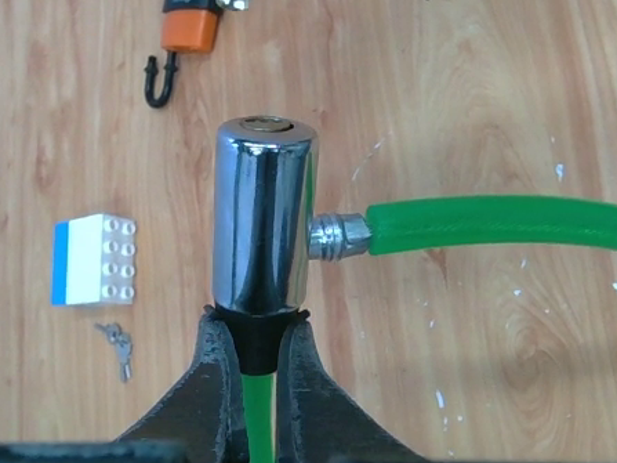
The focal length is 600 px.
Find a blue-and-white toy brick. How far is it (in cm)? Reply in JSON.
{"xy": [94, 248], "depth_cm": 43.2}
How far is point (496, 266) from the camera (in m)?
0.294
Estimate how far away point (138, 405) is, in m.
0.431
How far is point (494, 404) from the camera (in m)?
0.287
